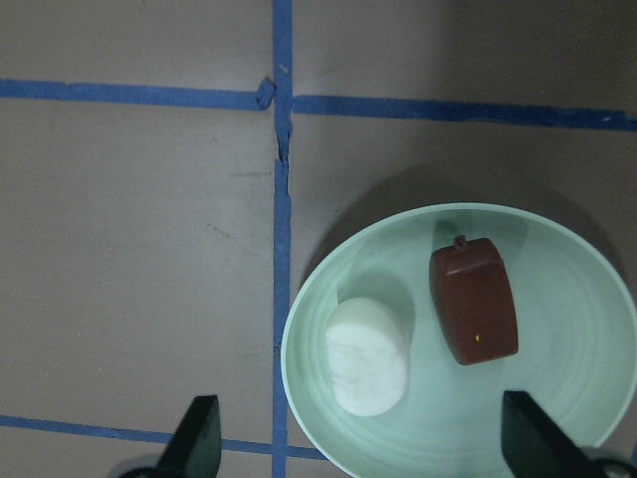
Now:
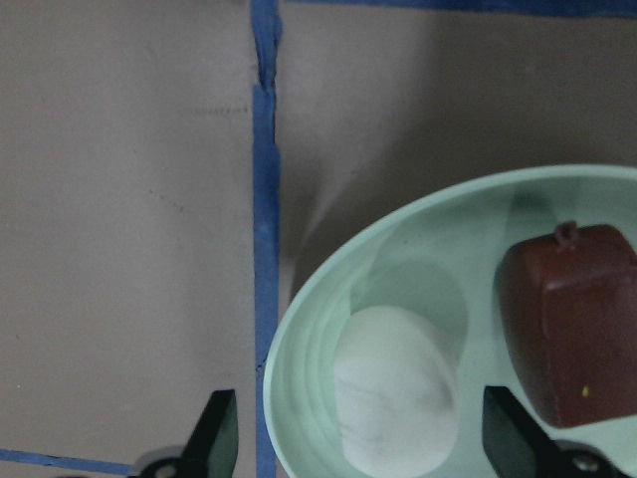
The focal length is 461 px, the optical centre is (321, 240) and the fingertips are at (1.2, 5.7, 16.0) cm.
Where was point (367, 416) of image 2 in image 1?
[348, 364]
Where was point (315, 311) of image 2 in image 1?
[314, 301]
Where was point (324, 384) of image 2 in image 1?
[321, 357]
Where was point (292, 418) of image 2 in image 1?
[300, 380]
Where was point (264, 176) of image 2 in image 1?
[281, 214]
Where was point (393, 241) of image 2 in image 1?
[363, 253]
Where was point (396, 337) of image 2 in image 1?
[366, 313]
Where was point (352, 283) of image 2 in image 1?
[338, 282]
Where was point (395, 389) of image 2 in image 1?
[365, 344]
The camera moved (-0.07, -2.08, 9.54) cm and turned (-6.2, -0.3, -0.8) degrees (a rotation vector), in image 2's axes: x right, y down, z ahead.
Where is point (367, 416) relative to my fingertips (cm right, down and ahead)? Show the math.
Match in image 1: (348, 364)
Lens distortion: small
Without the rotation = (348, 364) rotated by (6.2, 0.3, 0.8) degrees = (348, 312)
Disparity in y = 312 - 416 = -104 px
Pixels from centre = 312 - 240 = 72 px
Depth = (focal length × move down - pixels from centre × move ahead) / disparity = (461 × (-2.08) - 72 × 9.54) / (-104) = (-958.88 - 686.88) / (-104) = -1645.76 / (-104) = 15.8 cm
Right of the camera = (x - centre x) × depth / focal length = (367 - 321) × 15.8 / 461 = 1.6 cm
Down from the camera = (y - centre y) × depth / focal length = (416 - 240) × 15.8 / 461 = 6.0 cm
From the fingertips = (right, down, depth) - fingertips = (1.6, 6.0, 15.8) - (1.2, 5.7, 16.0) = (0.4, 0.3, -0.2) cm
Between the fingers? yes
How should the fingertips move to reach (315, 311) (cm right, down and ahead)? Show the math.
Match in image 1: (314, 301)
Lens distortion: small
Without the rotation = (314, 301) rotated by (6.2, 0.3, 0.8) degrees = (316, 251)
Disparity in y = 251 - 311 = -60 px
Pixels from centre = 251 - 240 = 11 px
Depth = (focal length × move down - pixels from centre × move ahead) / disparity = (461 × (-2.08) - 11 × 9.54) / (-60) = (-958.88 - 104.94) / (-60) = -1063.82 / (-60) = 17.7 cm
Right of the camera = (x - centre x) × depth / focal length = (315 - 321) × 17.7 / 461 = -0.2 cm
Down from the camera = (y - centre y) × depth / focal length = (311 - 240) × 17.7 / 461 = 2.7 cm
From the fingertips = (right, down, depth) - fingertips = (-0.2, 2.7, 17.7) - (1.2, 5.7, 16.0) = (-1.4, -3.0, 1.7) cm
Between the fingers? no
